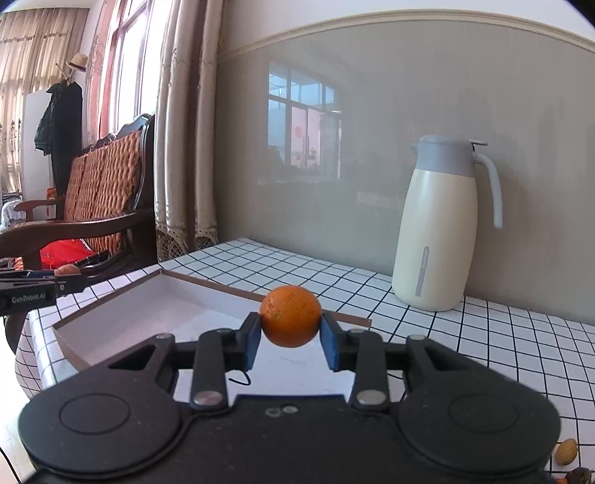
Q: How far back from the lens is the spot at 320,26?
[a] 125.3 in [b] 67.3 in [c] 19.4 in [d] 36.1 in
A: [c]
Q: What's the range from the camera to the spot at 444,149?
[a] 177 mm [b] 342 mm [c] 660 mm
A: [b]
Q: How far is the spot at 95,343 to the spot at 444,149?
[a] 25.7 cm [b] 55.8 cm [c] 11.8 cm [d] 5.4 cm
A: [b]
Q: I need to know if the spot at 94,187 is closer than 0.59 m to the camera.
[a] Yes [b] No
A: [b]
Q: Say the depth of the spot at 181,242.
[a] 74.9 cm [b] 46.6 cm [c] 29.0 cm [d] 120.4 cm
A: [a]
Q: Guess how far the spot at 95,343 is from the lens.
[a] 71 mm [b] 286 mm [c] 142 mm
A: [b]
